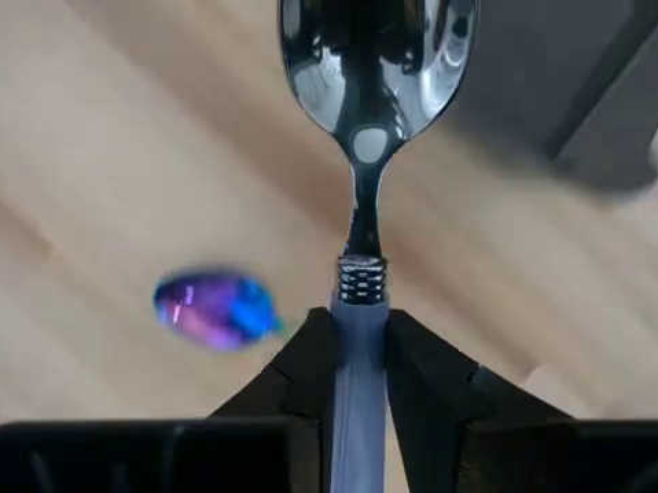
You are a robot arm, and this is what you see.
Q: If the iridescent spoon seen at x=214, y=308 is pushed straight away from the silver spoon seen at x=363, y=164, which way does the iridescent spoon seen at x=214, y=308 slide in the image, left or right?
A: left
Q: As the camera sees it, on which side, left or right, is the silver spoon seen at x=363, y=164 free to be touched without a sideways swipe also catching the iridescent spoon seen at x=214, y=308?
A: right
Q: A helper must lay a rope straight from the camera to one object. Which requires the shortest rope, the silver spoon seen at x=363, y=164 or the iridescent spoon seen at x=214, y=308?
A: the silver spoon
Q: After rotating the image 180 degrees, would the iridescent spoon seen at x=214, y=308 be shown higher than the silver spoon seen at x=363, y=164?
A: yes
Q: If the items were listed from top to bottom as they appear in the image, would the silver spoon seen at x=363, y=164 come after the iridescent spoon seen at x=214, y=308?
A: no
